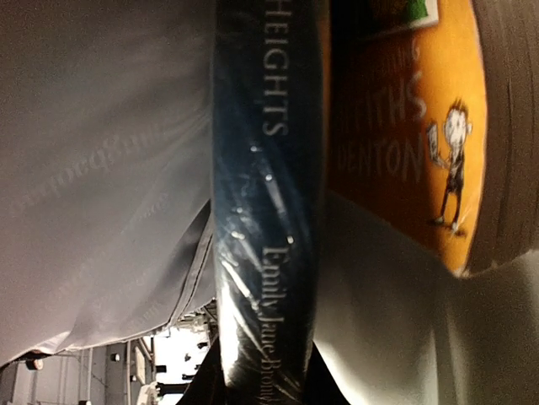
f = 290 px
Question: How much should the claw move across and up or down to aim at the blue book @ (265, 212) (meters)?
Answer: Right: 0.000 metres, then up: 0.066 metres

